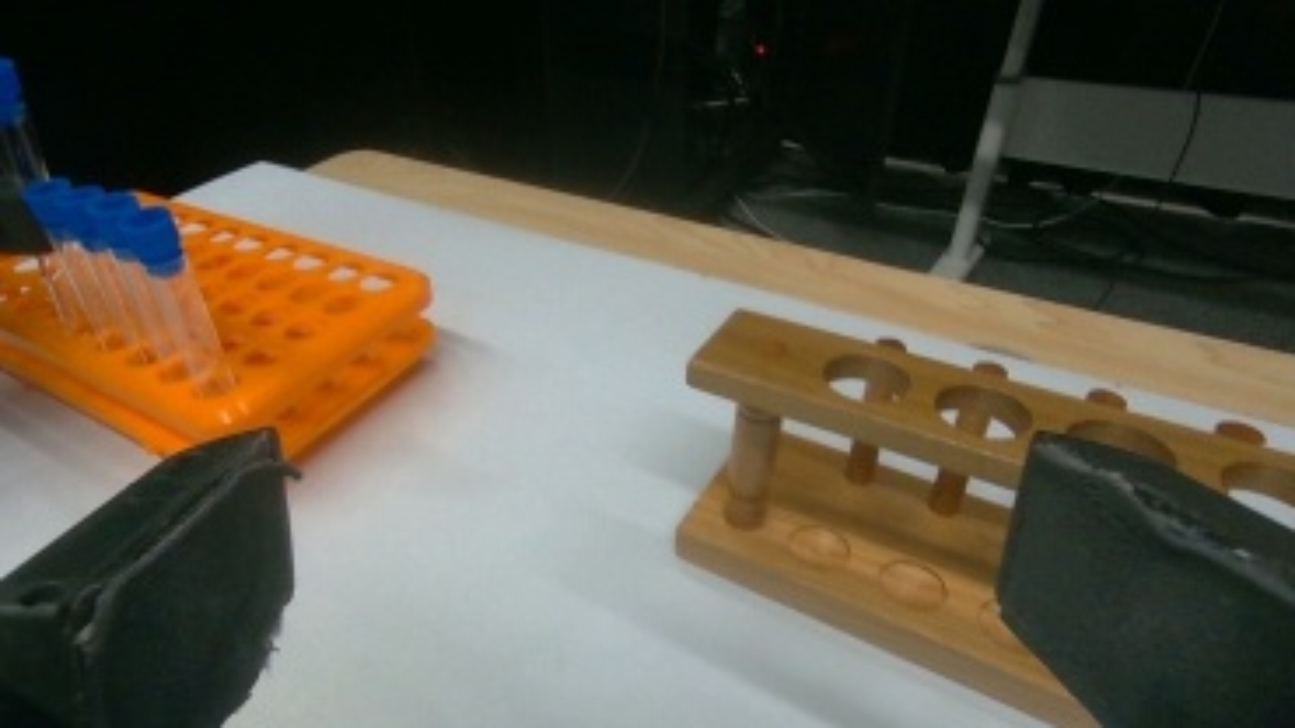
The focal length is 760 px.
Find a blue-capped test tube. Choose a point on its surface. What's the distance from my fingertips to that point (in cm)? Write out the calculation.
Where the fingertips would meet: at (625, 476), depth ≈ 11.2 cm
Blue-capped test tube: at (152, 232), depth ≈ 23.9 cm
Forward = object depth - fingertip depth = 23.9 - 11.2 = 12.7 cm
Right of the fingertips ≈ -13.9 cm
Down from the fingertips ≈ -6.8 cm
Straight-line distance = sqrt(forward^2 + right^2 + down^2) = sqrt(12.7^2 + (-13.9)^2 + (-6.8)^2) = 20.0 cm
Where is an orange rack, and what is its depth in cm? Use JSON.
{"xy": [316, 306], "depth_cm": 33.2}
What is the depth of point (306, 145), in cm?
145.0
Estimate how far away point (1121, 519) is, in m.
0.071
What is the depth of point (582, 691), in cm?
23.3
